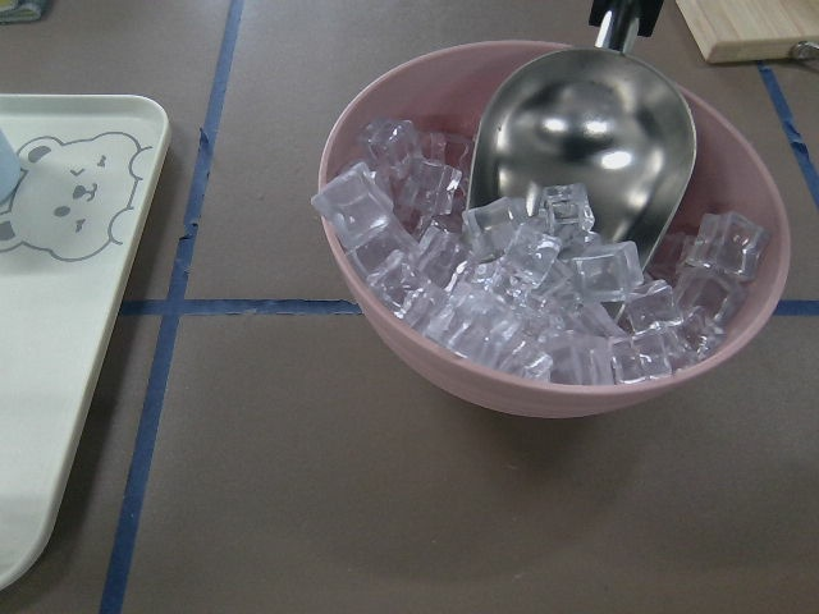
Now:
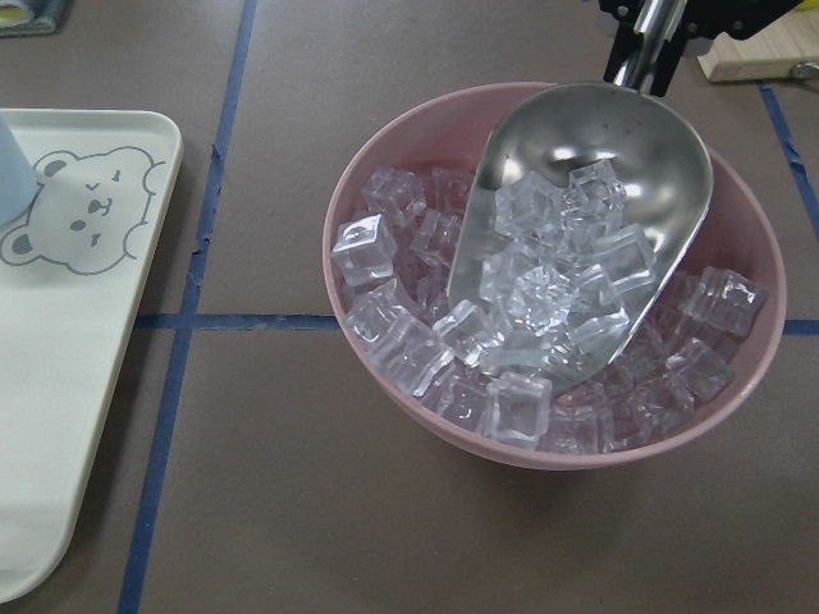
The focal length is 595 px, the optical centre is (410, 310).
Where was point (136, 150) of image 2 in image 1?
[122, 135]
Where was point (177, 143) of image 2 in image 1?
[164, 128]
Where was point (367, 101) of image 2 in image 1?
[359, 85]
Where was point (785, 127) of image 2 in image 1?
[785, 107]
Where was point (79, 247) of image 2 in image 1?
[63, 233]
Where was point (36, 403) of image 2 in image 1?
[17, 392]
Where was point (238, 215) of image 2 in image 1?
[227, 199]
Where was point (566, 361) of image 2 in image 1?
moved
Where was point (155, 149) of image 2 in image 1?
[142, 134]
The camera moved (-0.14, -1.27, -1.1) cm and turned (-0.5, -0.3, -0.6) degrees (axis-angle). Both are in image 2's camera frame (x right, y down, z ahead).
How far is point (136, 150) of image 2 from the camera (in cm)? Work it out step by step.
Same point in image 1: (122, 135)
Lens distortion: small
Without the rotation = (122, 135) rotated by (0.5, 0.3, 0.6) degrees = (127, 127)
Shift in y = 127 − 150 = -23 px
Pixels from centre = 127 − 310 = -183 px
Depth = (focal length × move down − pixels from centre × move ahead) ÷ shift = (595 × (-1.27) − (-183) × (-1.1)) ÷ (-23) = (-755.65 − 201.3) ÷ (-23) = -956.95 ÷ (-23) = 41.6 cm
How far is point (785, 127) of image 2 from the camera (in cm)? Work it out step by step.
Same point in image 1: (785, 107)
Lens distortion: small
Without the rotation = (785, 107) rotated by (0.5, 0.3, 0.6) degrees = (793, 104)
Shift in y = 104 − 127 = -23 px
Pixels from centre = 104 − 310 = -206 px
Depth = (focal length × move down − pixels from centre × move ahead) ÷ shift = (595 × (-1.27) − (-206) × (-1.1)) ÷ (-23) = (-755.65 − 226.6) ÷ (-23) = -982.25 ÷ (-23) = 42.7 cm
